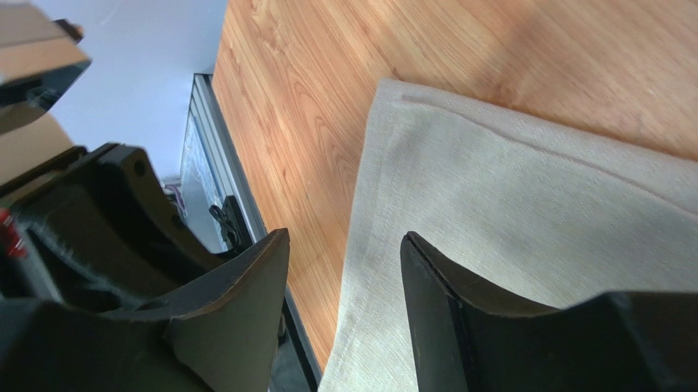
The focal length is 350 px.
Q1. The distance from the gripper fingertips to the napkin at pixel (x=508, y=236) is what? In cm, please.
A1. Around 7.7 cm to the napkin at pixel (x=508, y=236).

